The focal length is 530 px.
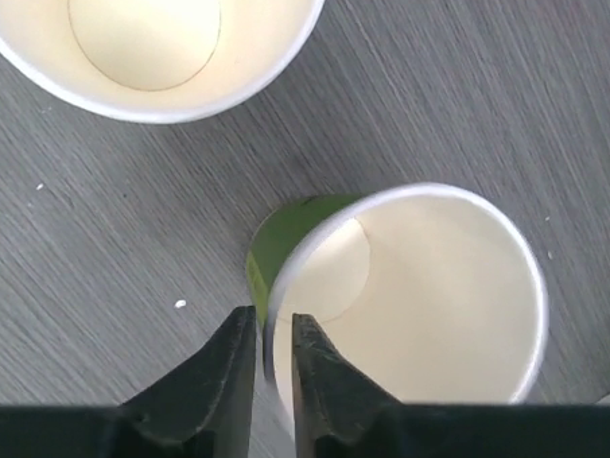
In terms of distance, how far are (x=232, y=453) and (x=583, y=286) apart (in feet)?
0.946

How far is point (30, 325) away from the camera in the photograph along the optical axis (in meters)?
0.229

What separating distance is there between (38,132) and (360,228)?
0.475 ft

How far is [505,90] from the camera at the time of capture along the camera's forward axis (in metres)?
0.275

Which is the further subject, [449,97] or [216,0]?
[449,97]

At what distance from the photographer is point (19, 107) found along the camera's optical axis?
0.214 metres

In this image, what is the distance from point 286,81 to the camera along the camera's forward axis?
24.3 centimetres

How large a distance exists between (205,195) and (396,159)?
0.096m

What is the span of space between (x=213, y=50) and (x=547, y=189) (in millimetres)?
191

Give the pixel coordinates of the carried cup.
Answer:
(427,303)

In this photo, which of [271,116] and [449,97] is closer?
[271,116]

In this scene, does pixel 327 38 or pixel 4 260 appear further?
pixel 327 38

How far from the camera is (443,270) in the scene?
0.627ft

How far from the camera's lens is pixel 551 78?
28.2cm

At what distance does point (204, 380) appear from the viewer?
90 mm

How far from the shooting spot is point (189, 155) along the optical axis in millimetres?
237

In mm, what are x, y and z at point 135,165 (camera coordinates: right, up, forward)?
(-75, 28, 231)

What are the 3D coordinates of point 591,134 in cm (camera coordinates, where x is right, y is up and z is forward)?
(15.5, 5.1, 29.5)
